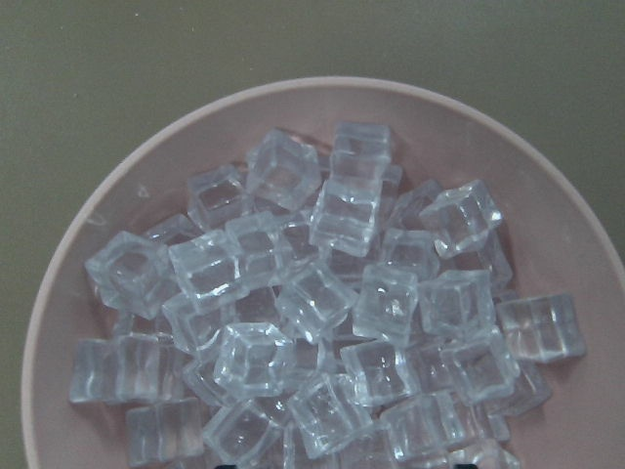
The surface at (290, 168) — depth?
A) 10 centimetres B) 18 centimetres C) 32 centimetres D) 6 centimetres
B
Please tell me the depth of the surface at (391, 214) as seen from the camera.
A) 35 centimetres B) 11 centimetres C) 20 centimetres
C
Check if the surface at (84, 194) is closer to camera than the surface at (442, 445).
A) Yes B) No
B
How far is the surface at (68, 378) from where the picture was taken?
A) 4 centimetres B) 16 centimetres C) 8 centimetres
B
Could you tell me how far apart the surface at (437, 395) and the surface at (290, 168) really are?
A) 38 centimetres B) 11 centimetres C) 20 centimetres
B
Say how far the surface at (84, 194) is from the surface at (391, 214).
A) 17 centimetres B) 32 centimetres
A
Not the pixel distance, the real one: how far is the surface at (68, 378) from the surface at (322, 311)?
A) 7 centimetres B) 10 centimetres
B
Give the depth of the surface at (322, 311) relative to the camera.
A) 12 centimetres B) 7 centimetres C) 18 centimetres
C
